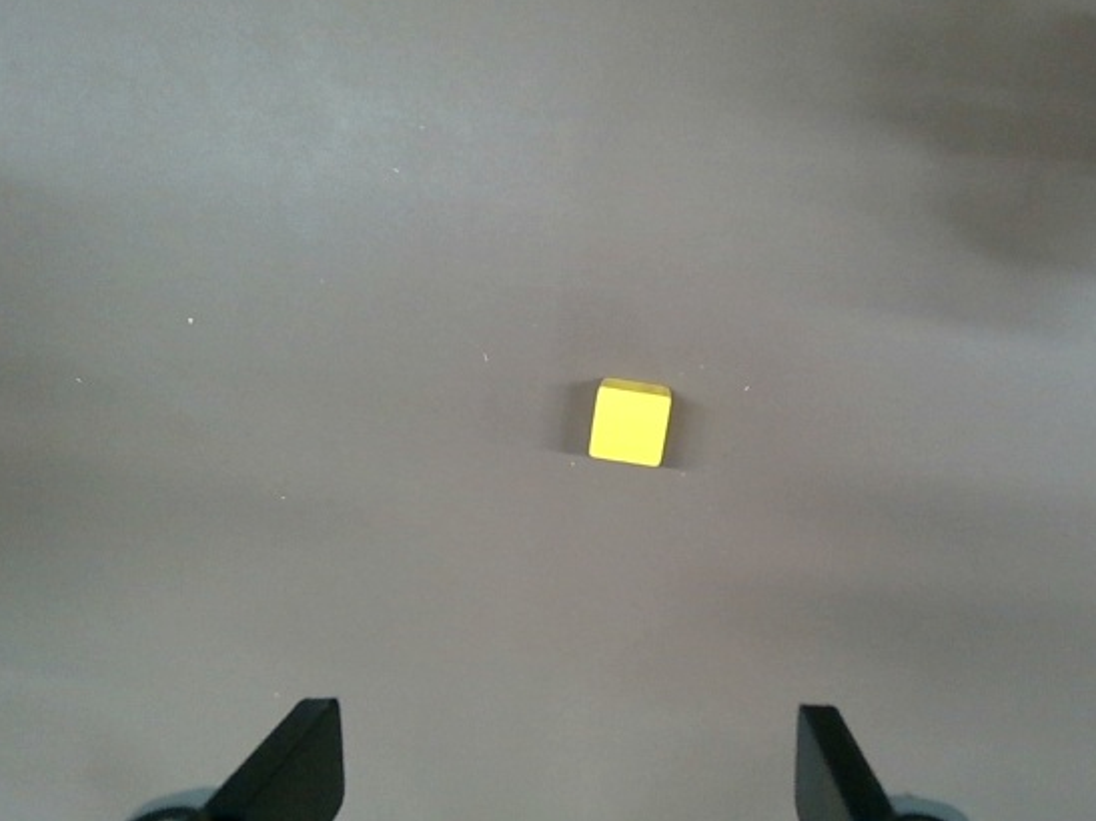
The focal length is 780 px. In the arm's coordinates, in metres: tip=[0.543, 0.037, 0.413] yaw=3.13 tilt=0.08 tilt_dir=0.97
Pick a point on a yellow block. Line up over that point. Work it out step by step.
Yellow block: pixel (630, 419)
Spot straight below the gripper: (631, 430)
Offset right in the picture ≈ 0.000 m
Offset up in the picture ≈ 0.008 m
Picture right, in the arm's axes = (cos(yaw), sin(yaw)) = (cos(3.13), sin(3.13)) = (-1.000, 0.012)
Picture up, in the arm's axes = (-sin(yaw), cos(yaw)) = (-0.012, -1.000)
Move = offset right × picture right + offset up × picture up = 0.000 × (-1.000, 0.012) + 0.008 × (-0.012, -1.000) = (0.000, -0.008) m
Target = tip + move = (0.543, 0.037) + (0.000, -0.008) = (0.543, 0.029) m
Length of the move = √(0.000² + (-0.008)²) = 0.008 m
Already lined up (within 0.02 m)? 0.008 < 0.02, so yes
